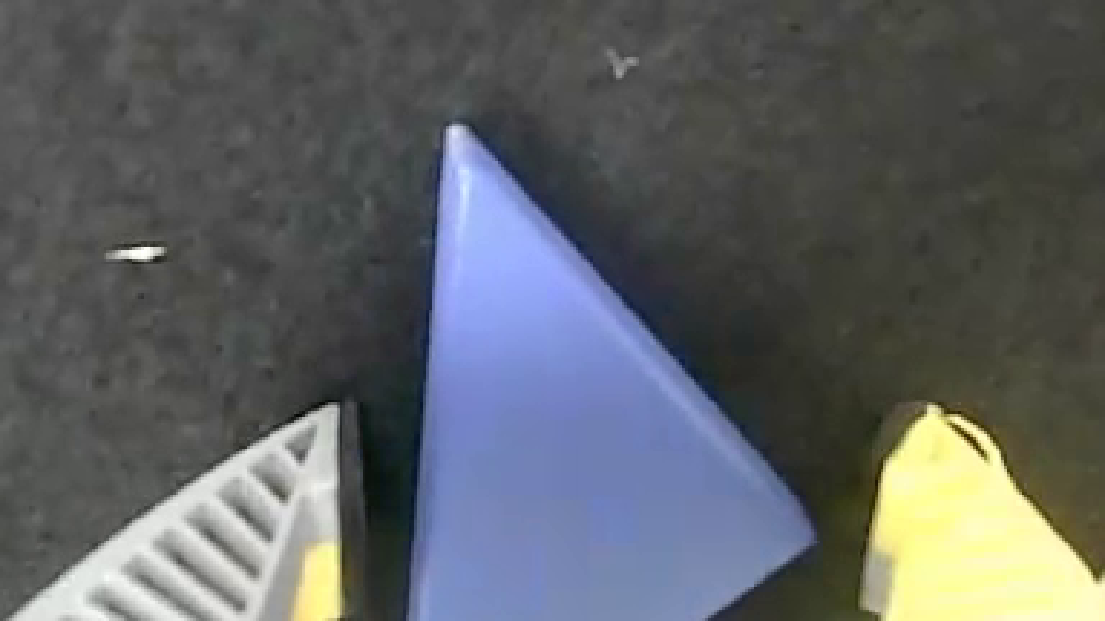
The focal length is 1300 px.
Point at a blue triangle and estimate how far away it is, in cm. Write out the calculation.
Position in the image: (599, 510)
Endpoints: (421, 474), (794, 503)
Size in pixels = √((794 - 421)² + (503 - 474)²) = 374 px
True size ≈ 3.2 cm
Depth = focal length · true size / size in pixels = 1300 · 3.2 / 374 = 11.1 cm
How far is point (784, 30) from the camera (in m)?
0.102
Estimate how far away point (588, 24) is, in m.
0.102
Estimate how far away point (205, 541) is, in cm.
10.0
